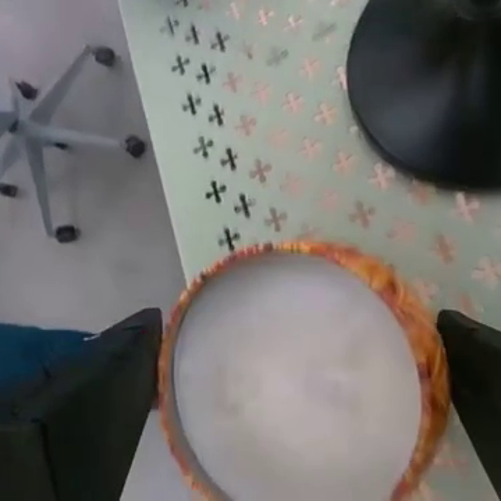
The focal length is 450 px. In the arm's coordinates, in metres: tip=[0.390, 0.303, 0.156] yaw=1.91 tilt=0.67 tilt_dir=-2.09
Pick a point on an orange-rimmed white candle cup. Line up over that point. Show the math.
Orange-rimmed white candle cup: at (292, 369)
Going straight down, the gripper lands at: (303, 329)
Gap right in the picture ≈ 0.008 m, after correcting for the viewing angle (in raw pixels, the point is left of the landing spot)
Gap up in the picture ≈ -0.006 m
Picture right, in the arm's axes = (cos(yaw), sin(yaw)) = (cos(1.91), sin(1.91)) = (-0.333, 0.943)
Picture up, in the arm's axes = (-sin(yaw), cos(yaw)) = (-0.943, -0.333)
Move = gap right * picture right + gap up * picture up = 0.008 * (-0.333, 0.943) + (-0.006) * (-0.943, -0.333) = (0.003, 0.010) m
Goal = tip + move = (0.390, 0.303) + (0.003, 0.010) = (0.393, 0.313) m
Distance to move = sqrt(0.003^2 + 0.010^2) = 0.010 m
Lined up before moving (within 0.02 m)? 0.010 < 0.02, so yes
